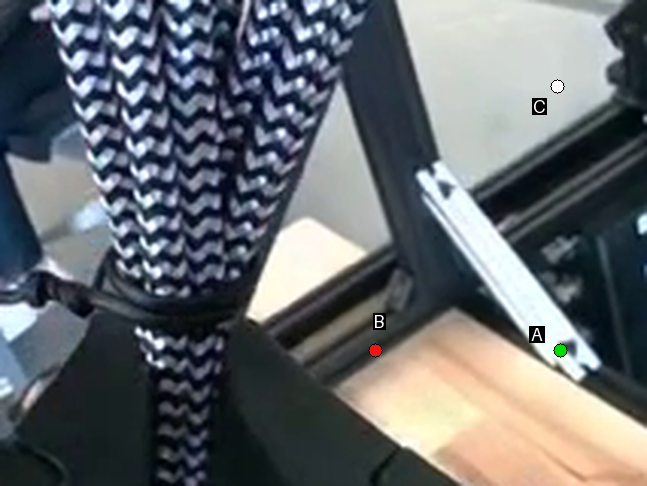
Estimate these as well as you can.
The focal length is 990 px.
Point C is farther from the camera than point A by 1962 millimeters.
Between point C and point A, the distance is 2057 millimeters.
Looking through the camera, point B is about 708 millimeters away.
